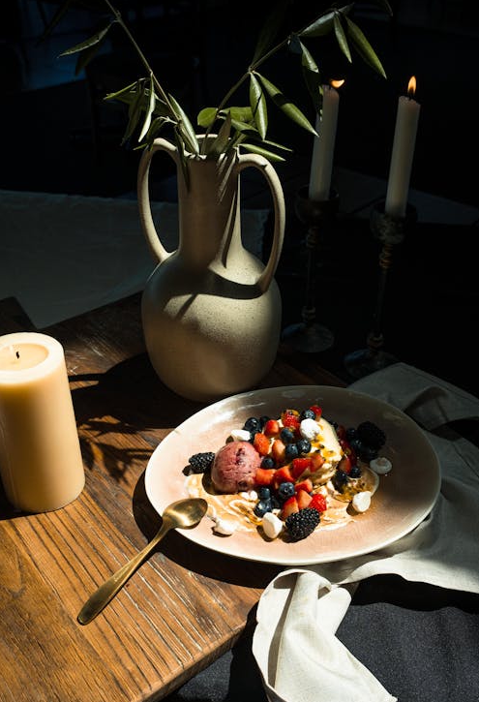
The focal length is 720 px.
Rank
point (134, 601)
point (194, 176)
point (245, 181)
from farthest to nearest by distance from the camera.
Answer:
point (245, 181)
point (194, 176)
point (134, 601)

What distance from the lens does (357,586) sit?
28.0 inches

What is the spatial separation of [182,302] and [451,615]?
44cm

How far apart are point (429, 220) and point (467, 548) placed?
1329 mm

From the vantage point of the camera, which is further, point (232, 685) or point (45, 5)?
point (45, 5)

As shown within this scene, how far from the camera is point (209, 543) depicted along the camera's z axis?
67cm

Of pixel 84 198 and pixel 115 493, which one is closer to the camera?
pixel 115 493

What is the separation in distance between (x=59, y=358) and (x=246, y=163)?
0.90 ft

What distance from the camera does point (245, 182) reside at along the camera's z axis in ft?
6.70

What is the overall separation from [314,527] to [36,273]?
0.88m

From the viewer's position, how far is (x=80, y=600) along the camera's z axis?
0.63m

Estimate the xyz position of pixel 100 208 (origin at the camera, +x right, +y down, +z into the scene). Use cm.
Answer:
(-30, -31, 156)

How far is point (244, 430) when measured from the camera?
2.57 ft

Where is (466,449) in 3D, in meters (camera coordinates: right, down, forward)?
(0.28, 0.12, 0.88)

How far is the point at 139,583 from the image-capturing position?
25.5 inches

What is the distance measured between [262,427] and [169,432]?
11 centimetres

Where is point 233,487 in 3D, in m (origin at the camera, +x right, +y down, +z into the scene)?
(-0.01, 0.14, 0.73)

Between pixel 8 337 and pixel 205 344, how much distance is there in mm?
215

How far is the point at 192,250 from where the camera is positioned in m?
0.80

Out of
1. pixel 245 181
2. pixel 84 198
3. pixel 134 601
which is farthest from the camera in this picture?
pixel 245 181

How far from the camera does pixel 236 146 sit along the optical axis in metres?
0.73

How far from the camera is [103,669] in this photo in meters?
0.58
